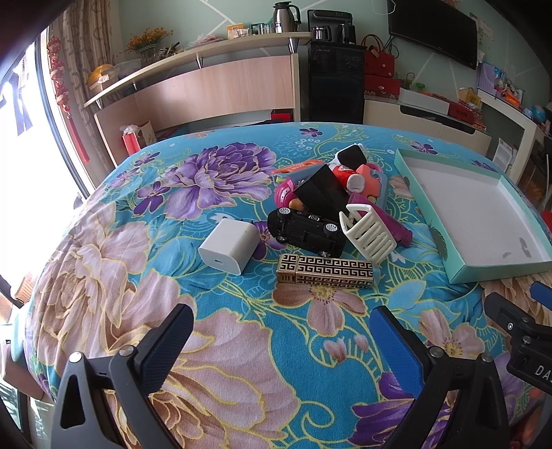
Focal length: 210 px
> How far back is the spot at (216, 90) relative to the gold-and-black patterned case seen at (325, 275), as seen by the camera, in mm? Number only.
946
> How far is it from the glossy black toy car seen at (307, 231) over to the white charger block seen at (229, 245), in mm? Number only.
67
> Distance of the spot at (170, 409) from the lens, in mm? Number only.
105
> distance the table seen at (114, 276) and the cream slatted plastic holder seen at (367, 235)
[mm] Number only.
263
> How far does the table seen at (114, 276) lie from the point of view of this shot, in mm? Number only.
185
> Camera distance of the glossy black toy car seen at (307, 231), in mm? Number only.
181
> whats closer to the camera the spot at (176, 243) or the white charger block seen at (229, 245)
white charger block seen at (229, 245)
